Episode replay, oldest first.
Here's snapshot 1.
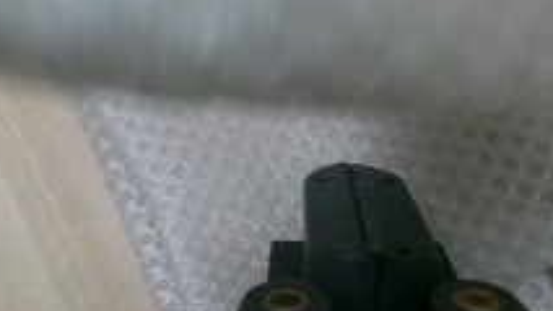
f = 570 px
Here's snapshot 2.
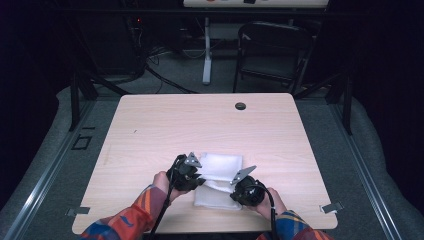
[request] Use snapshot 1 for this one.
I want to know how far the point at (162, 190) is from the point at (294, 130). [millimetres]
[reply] 33
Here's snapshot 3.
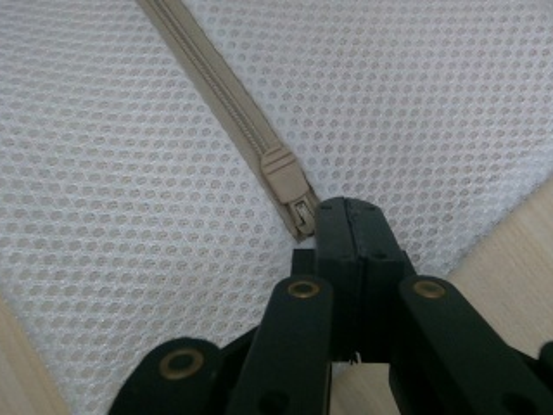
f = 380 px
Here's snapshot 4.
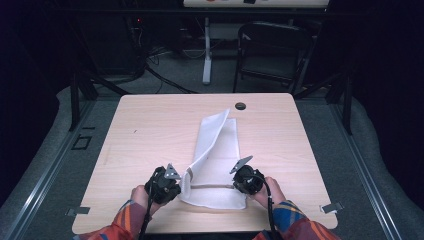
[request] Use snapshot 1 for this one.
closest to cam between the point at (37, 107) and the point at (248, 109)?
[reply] point at (248, 109)
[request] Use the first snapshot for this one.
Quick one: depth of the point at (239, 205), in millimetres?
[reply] 108
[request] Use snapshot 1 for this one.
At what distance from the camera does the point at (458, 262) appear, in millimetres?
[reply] 97
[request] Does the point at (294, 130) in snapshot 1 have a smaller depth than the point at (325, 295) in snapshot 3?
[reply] No.
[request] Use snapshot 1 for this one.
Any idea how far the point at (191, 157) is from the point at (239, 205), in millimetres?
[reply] 18
